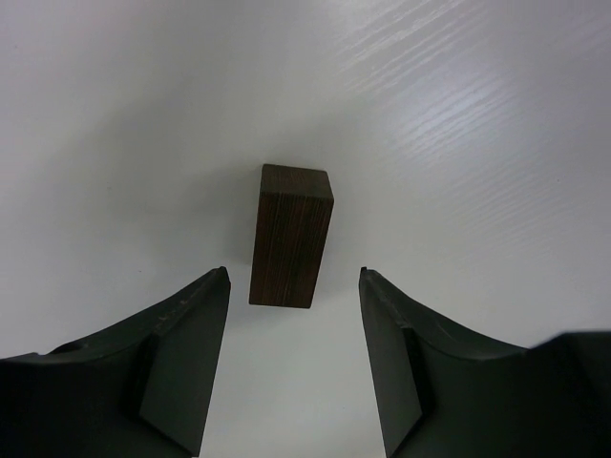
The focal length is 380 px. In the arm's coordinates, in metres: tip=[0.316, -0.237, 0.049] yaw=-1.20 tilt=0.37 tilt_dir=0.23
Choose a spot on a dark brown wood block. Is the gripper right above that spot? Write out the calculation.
Dark brown wood block: pixel (296, 197)
Going straight down, the gripper lands at: (291, 257)
Error right in the image ≈ 0.002 m
Error up in the image ≈ 0.028 m
Image right, in the arm's axes = (cos(yaw), sin(yaw)) = (cos(-1.20), sin(-1.20)) = (0.362, -0.932)
Image up, in the arm's axes = (-sin(yaw), cos(yaw)) = (0.932, 0.362)
Move = error right × image right + error up × image up = 0.002 × (0.362, -0.932) + 0.028 × (0.932, 0.362) = (0.027, 0.008) m
New position = tip + move = (0.316, -0.237) + (0.027, 0.008) = (0.343, -0.229) m
Length of the move = √(0.027² + 0.008²) = 0.028 m
Lined up (within 0.02 m)? 0.028 ≥ 0.02, so no
